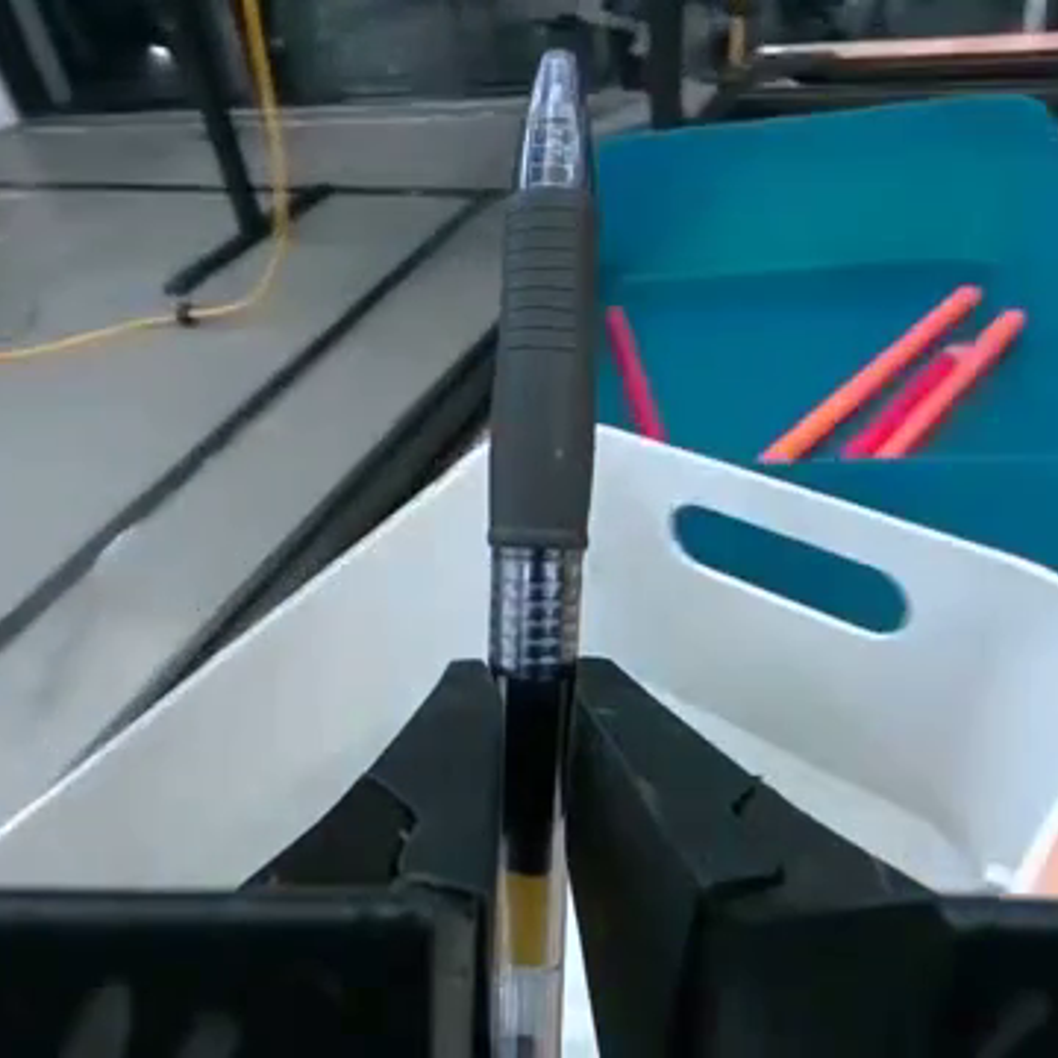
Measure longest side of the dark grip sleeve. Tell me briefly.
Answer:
Best guess, 4 centimetres.
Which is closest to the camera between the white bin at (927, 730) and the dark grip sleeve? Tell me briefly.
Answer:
The dark grip sleeve, I think.
